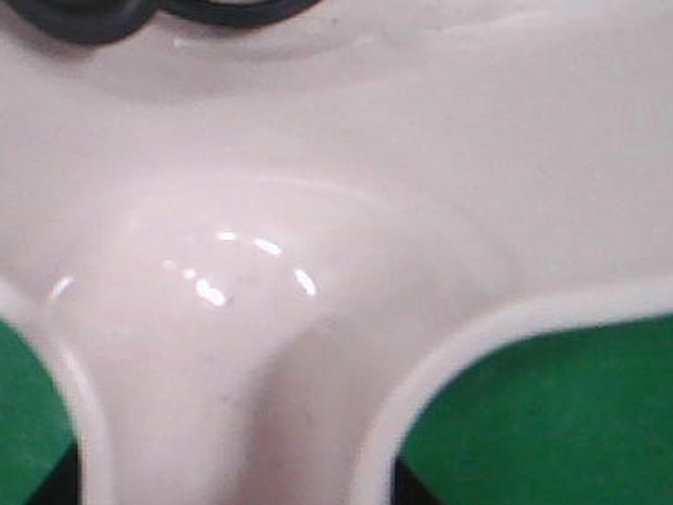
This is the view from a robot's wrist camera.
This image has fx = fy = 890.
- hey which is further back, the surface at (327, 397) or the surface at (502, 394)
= surface at (502, 394)
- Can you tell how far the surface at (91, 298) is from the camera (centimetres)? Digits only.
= 11.3
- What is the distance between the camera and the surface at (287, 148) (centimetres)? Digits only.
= 13.5
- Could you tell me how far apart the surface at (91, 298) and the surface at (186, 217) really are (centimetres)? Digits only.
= 1.9
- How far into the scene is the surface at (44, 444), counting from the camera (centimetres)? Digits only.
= 18.5
